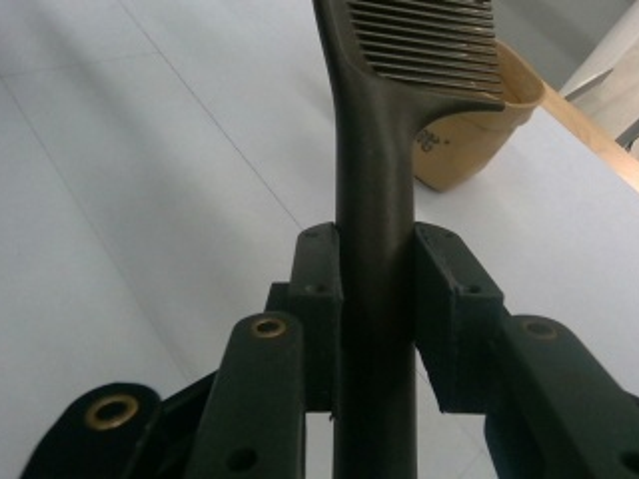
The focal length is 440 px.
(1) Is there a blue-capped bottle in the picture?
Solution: No, there is no blue-capped bottle in view.
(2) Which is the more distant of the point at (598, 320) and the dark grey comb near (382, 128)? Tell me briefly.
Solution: The point at (598, 320) sits farther back.
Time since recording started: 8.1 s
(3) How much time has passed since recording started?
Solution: 8.1 s
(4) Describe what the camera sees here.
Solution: A dark gripper with two jaws holds a dark comb by its handle, with the teeth toward the top of the view. Behind it, a tan container with dark markings sits on a pale surface with thin seam lines. A light wood-coloured edge runs along the right side.
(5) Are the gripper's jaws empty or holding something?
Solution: Holding something
